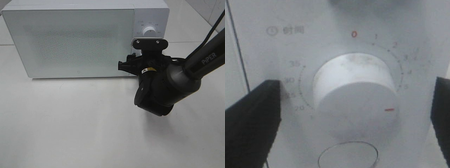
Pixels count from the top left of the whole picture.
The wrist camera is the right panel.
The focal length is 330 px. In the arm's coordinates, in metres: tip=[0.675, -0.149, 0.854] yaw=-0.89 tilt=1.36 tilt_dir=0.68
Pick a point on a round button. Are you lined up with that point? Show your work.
Round button: pixel (348, 159)
Spot straight below the gripper: (364, 120)
Error right in the image ≈ -0.005 m
Error up in the image ≈ 0.024 m, ignoring height (the point only appears below the landing spot because of the viewpoint)
Image right, in the arm's axes = (cos(yaw), sin(yaw)) = (cos(-0.89), sin(-0.89)) = (0.629, -0.777)
Image up, in the arm's axes = (-sin(yaw), cos(yaw)) = (0.777, 0.629)
Move = error right · image right + error up · image up = -0.005 · (0.629, -0.777) + 0.024 · (0.777, 0.629) = (0.016, 0.019) m
New position = tip + move = (0.675, -0.149) + (0.016, 0.019) = (0.691, -0.130) m
Distance to move = √(0.016² + 0.019²) = 0.025 m
Lined up (within 0.02 m)? 0.025 ≥ 0.02, so no
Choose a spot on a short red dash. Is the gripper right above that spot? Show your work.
Short red dash: pixel (389, 109)
Spot straight below the gripper: (364, 120)
Error right in the image ≈ 0.009 m
Error up in the image ≈ 0.005 m
Image right, in the arm's axes = (cos(yaw), sin(yaw)) = (cos(-0.89), sin(-0.89)) = (0.629, -0.777)
Image up, in the arm's axes = (-sin(yaw), cos(yaw)) = (0.777, 0.629)
Move = error right · image right + error up · image up = 0.009 · (0.629, -0.777) + 0.005 · (0.777, 0.629) = (0.010, -0.004) m
New position = tip + move = (0.675, -0.149) + (0.010, -0.004) = (0.685, -0.153) m
Distance to move = √(0.010² + (-0.004)²) = 0.011 m
Lined up (within 0.02 m)? 0.011 < 0.02, so yes
